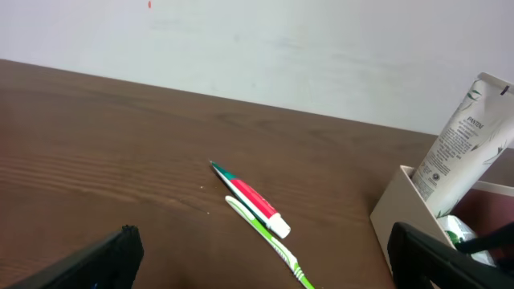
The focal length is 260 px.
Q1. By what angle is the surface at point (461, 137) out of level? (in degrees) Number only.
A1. 80

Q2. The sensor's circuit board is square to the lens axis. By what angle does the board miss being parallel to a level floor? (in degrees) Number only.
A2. 58

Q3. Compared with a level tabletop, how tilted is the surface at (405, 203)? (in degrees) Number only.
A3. 90

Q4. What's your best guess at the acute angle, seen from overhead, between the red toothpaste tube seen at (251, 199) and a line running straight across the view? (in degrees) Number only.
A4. 45

